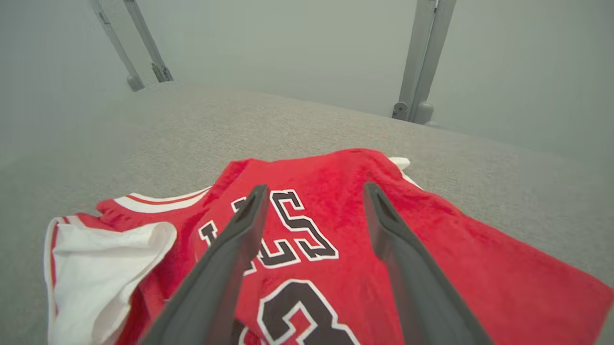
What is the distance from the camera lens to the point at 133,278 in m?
0.161

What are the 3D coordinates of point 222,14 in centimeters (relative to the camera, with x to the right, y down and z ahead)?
(-25.9, -48.6, 71.6)

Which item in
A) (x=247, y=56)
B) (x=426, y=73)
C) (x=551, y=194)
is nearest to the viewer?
(x=551, y=194)

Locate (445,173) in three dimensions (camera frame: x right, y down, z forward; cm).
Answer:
(15.5, 0.3, 25.9)

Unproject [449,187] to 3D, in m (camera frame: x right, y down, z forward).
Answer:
(0.149, 0.017, 0.244)

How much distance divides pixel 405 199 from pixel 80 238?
0.276m

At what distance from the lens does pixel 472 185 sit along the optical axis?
0.805 ft

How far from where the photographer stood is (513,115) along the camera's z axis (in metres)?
0.526

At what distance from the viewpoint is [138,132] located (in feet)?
1.231

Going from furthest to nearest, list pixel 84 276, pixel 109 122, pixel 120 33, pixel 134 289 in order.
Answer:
pixel 120 33 > pixel 109 122 > pixel 84 276 > pixel 134 289

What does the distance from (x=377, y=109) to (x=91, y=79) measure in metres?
0.994

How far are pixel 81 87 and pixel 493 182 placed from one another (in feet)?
3.834

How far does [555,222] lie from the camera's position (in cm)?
20.8

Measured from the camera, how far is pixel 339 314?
0.135m

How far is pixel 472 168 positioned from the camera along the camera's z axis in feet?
0.870

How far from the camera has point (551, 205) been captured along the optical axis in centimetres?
22.3

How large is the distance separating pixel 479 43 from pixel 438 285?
0.604m

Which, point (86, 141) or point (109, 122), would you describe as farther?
point (109, 122)

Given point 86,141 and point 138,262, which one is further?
point 86,141

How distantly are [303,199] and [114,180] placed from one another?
0.264 meters

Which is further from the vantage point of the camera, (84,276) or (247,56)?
(247,56)

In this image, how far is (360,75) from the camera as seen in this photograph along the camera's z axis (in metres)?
0.635

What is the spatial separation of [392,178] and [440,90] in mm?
504
